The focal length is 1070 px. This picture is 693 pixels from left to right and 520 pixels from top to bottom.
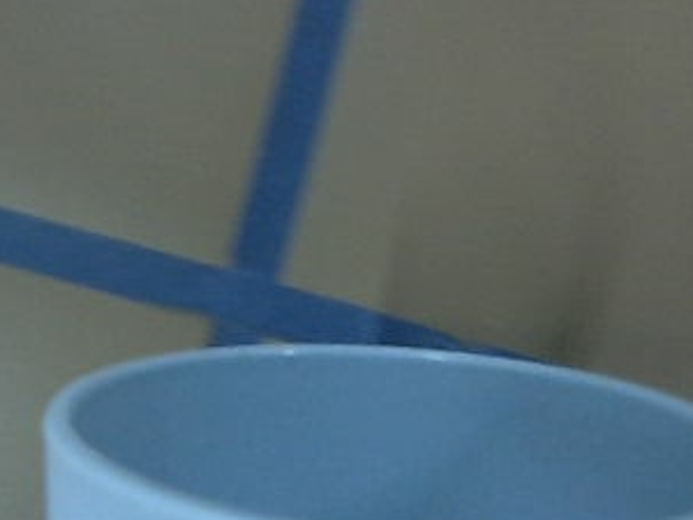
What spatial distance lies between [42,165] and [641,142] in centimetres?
10.8

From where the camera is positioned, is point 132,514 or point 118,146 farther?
point 118,146

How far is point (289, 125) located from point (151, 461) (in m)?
0.07

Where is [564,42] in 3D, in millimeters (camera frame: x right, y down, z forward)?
(39, -38, 197)

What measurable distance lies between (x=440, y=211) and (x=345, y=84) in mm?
28

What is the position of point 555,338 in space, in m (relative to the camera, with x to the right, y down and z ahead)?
(0.037, 0.014, 0.194)

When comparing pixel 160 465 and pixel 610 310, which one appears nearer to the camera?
pixel 160 465

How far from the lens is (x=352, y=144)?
19.5 centimetres

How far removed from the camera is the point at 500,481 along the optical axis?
0.17 m

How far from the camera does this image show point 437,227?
0.639 ft

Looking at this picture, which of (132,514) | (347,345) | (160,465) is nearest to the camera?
(132,514)

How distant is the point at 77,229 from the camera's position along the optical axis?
0.19 meters

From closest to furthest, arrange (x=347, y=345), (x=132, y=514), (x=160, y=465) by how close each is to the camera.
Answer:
(x=132, y=514) < (x=160, y=465) < (x=347, y=345)

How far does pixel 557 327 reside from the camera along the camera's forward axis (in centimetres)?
19.4

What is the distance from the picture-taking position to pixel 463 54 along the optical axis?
196mm

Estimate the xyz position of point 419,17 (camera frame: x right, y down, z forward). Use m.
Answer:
(0.013, -0.043, 0.197)

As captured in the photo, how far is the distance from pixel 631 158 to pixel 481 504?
6.9 centimetres

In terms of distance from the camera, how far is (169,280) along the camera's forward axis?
193 millimetres

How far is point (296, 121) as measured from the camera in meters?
0.20

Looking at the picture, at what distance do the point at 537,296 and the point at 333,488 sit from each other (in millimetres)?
55

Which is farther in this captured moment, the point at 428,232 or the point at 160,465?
the point at 428,232

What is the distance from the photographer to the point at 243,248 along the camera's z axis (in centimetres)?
19.4
